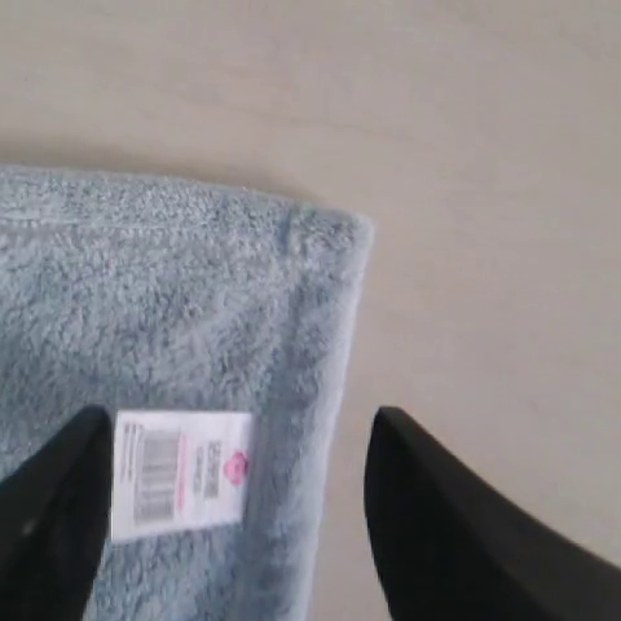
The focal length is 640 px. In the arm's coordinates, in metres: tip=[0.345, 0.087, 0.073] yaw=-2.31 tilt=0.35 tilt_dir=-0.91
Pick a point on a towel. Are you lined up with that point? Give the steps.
Towel: at (5, 322)
Going straight down, the gripper lands at: (225, 387)
Error right in the picture ≈ -0.063 m
Error up in the picture ≈ 0.018 m
Picture right, in the arm's axes = (cos(yaw), sin(yaw)) = (cos(-2.31), sin(-2.31)) = (-0.674, -0.739)
Picture up, in the arm's axes = (-sin(yaw), cos(yaw)) = (0.739, -0.674)
Move = error right × picture right + error up × picture up = -0.063 × (-0.674, -0.739) + 0.018 × (0.739, -0.674) = (0.056, 0.034) m
New position = tip + move = (0.345, 0.087) + (0.056, 0.034) = (0.401, 0.121) m
Distance to move = √(0.056² + 0.034²) = 0.066 m
Lined up (within 0.02 m)? 0.066 ≥ 0.02, so no
